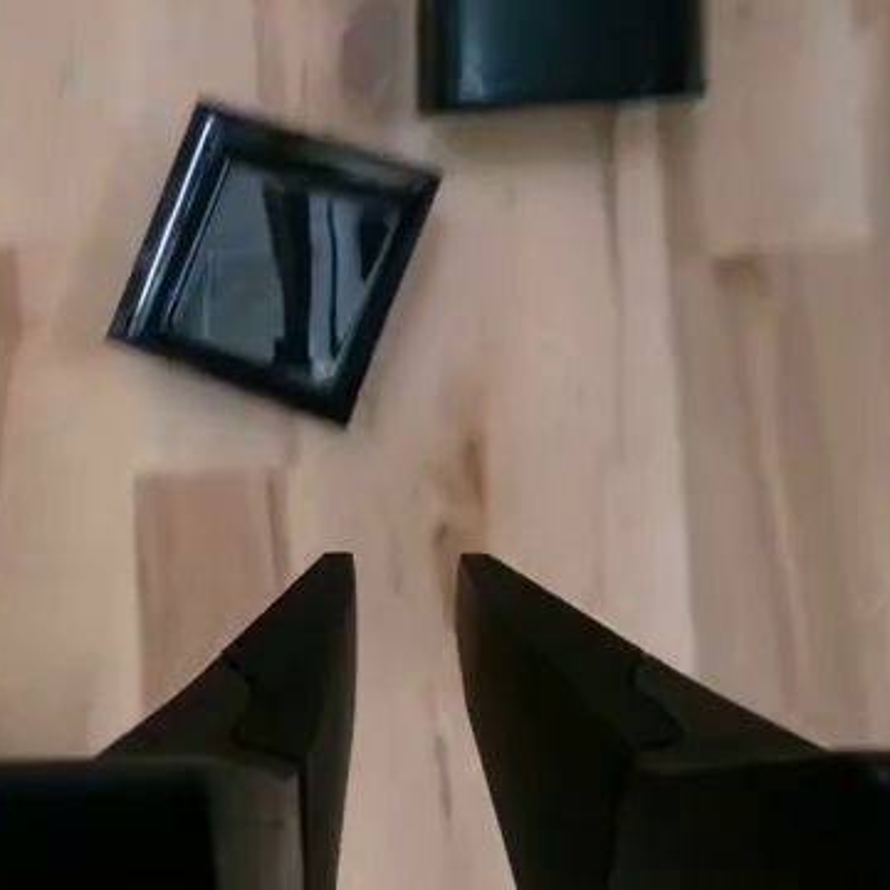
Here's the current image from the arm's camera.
the tilted square plate, width
62 mm
What depth would a depth sensor at the camera report for the tilted square plate?
192 mm
